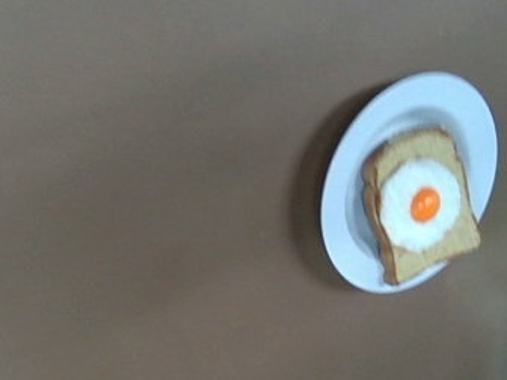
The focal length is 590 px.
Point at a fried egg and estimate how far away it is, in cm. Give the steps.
Location: (420, 195)
Edge pixels: (420, 159), (420, 251)
Span in the image = 251 - 159 = 92 px
True span ≈ 9.0 cm
Distance from the camera = focal length × true span / span in the image = 590 × 9.0 / 92 = 57.7 cm
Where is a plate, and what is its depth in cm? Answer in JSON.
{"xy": [426, 100], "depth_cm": 53.4}
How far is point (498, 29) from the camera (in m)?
0.589
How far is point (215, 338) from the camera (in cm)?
56.3
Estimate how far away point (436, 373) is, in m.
0.747
